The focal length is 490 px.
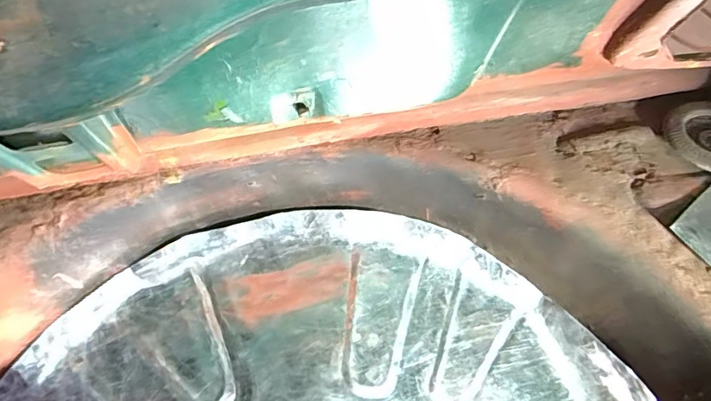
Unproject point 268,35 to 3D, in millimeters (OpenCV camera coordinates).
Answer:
(-48, -93, 276)

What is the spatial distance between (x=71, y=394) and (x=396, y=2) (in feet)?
1.289

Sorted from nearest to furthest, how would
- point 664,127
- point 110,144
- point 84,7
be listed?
point 84,7, point 110,144, point 664,127

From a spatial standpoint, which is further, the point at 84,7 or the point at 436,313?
the point at 436,313

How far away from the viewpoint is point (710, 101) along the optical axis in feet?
1.359

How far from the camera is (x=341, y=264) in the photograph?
46.9cm

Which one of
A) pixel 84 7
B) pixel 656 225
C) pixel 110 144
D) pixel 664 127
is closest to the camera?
pixel 84 7

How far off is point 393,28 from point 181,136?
0.157m

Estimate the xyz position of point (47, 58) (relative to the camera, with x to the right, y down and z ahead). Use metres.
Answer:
(-0.098, -0.046, 0.163)

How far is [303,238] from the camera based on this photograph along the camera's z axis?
47.6 cm

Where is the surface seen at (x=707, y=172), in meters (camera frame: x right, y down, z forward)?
(0.278, -0.022, 0.371)

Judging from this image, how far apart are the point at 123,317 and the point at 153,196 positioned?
0.392 feet

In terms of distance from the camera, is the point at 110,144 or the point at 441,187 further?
the point at 441,187

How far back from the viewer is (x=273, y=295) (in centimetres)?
45.8

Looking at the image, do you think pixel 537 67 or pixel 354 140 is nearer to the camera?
pixel 537 67

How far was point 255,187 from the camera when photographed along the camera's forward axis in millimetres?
443

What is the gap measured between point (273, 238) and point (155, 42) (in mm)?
318

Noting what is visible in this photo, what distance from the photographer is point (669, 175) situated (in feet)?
1.245

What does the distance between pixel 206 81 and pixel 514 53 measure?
212 millimetres

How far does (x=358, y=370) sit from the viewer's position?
42.2 centimetres

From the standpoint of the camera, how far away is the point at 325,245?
474 millimetres

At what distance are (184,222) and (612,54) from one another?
0.381 m

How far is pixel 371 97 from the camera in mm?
342
